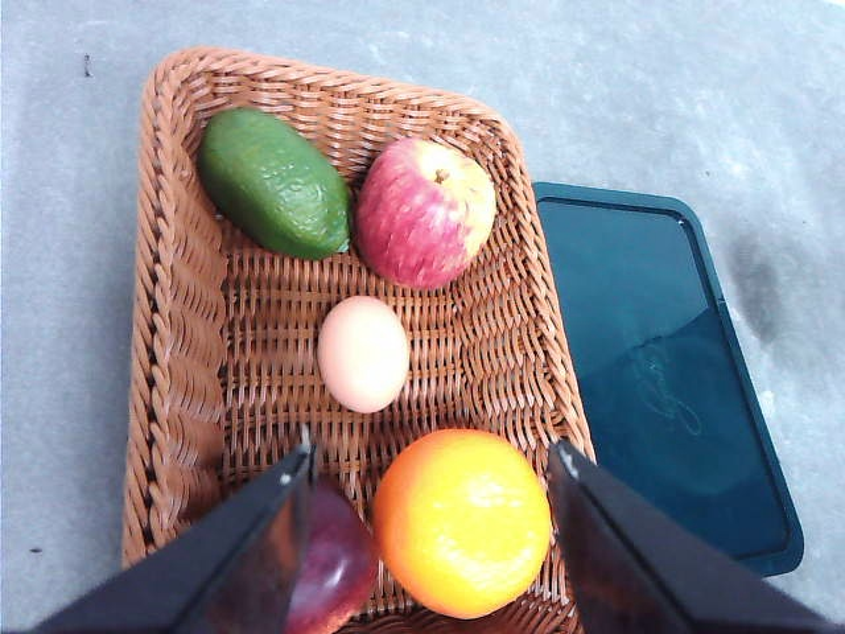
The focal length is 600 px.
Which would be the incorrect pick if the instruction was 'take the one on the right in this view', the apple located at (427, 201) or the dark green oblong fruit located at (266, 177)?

The dark green oblong fruit

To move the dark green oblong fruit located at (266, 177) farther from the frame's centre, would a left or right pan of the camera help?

Right

